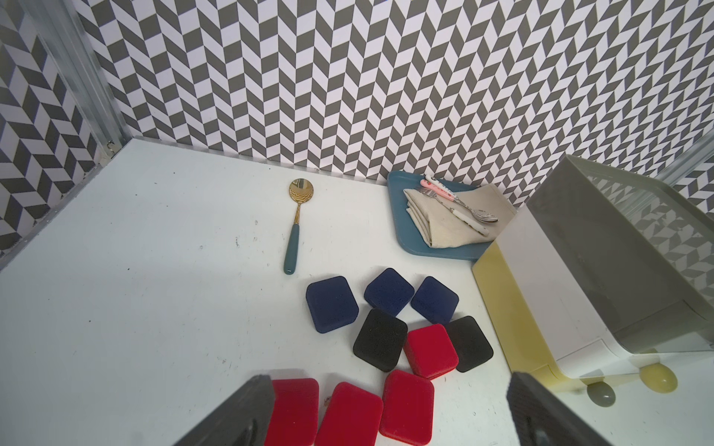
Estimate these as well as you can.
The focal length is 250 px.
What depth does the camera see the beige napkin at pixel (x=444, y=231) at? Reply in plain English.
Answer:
The beige napkin at pixel (x=444, y=231) sits about 45.0 cm away.
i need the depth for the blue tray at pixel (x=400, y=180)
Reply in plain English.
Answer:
53.7 cm, roughly.
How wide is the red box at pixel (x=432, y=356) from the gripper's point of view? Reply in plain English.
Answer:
Looks like 6.2 cm.
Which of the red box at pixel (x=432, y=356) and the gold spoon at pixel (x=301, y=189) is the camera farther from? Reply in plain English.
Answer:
That's the gold spoon.
